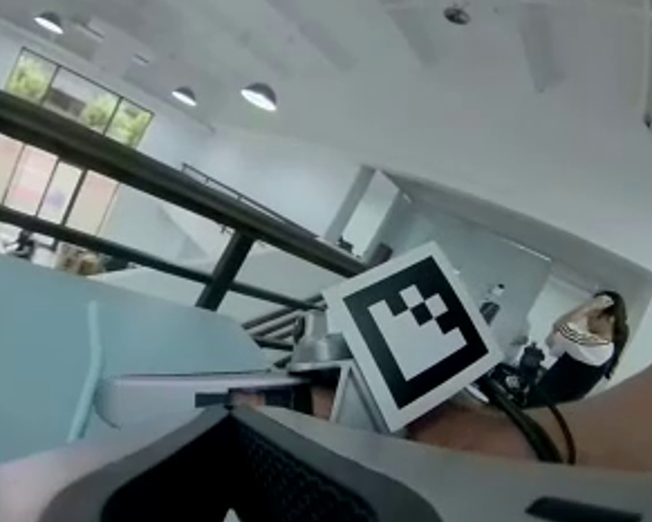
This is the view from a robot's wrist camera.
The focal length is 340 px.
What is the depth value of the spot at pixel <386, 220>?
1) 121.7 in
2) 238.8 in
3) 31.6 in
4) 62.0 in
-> 2
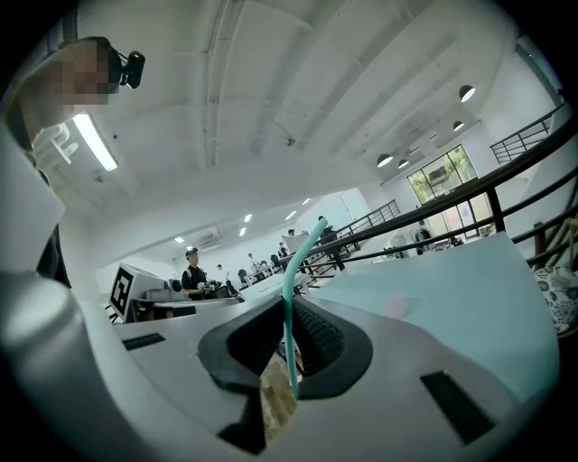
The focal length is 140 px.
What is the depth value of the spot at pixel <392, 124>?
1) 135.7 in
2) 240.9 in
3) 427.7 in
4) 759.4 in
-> 1
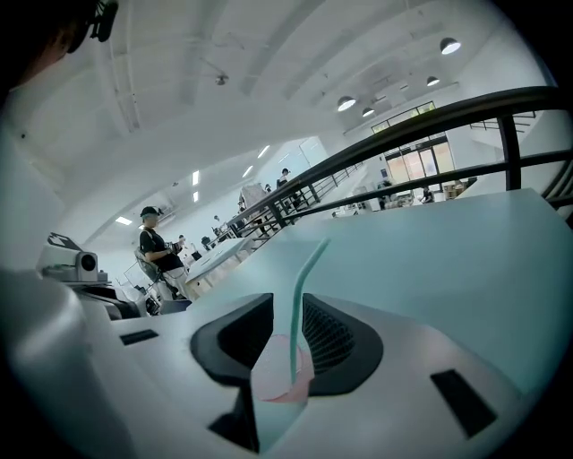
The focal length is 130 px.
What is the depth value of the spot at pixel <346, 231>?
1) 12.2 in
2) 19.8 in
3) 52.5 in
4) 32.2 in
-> 2
